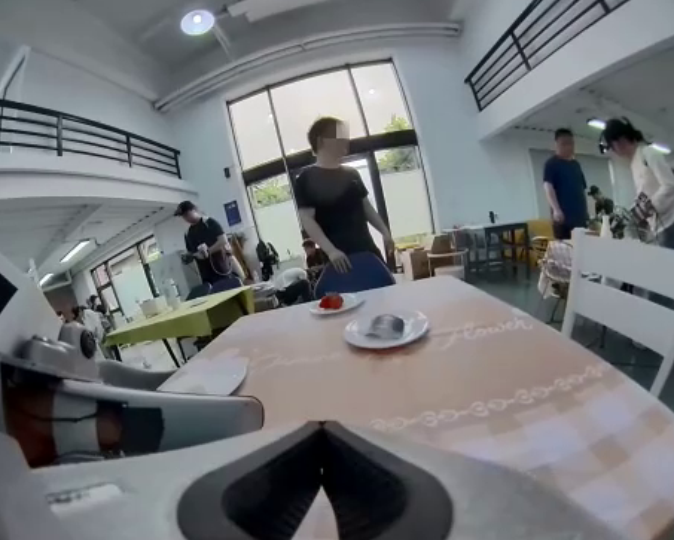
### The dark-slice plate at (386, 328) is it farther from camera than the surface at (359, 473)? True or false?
True.

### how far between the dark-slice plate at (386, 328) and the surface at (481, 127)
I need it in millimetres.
4994 mm.

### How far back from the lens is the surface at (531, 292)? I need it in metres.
2.341 m.

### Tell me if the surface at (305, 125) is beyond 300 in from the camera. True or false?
False.

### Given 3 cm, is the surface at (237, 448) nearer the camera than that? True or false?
False.

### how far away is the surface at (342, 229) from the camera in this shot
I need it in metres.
1.289 m.

